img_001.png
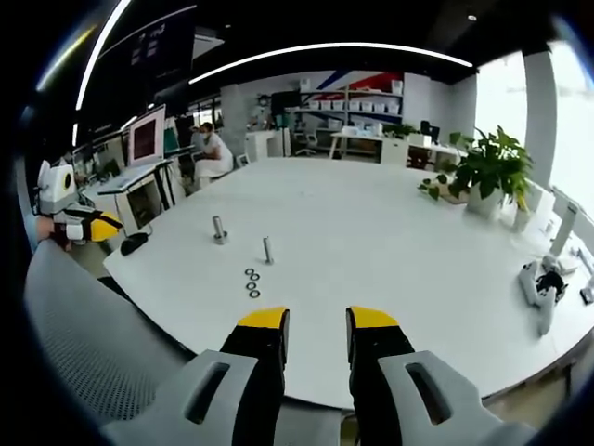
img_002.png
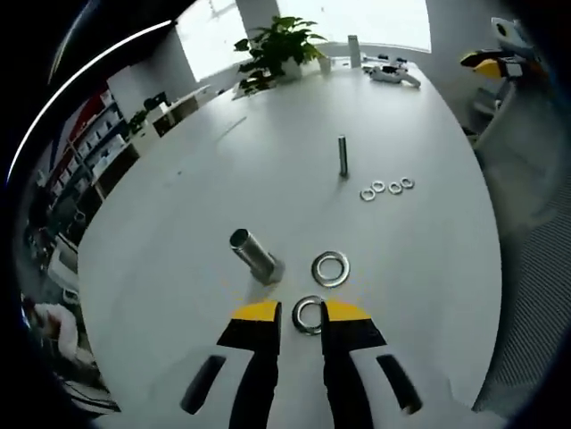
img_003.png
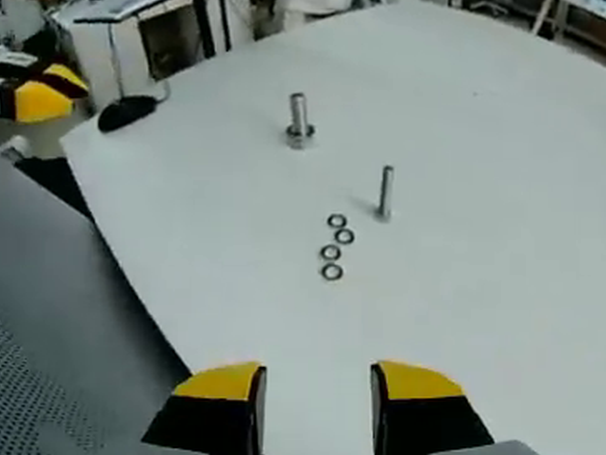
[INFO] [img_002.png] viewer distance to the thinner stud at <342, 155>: 21.6 centimeters.
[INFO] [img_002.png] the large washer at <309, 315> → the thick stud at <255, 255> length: 7.1 centimeters.
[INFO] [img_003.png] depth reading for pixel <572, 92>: 52.2 centimeters.
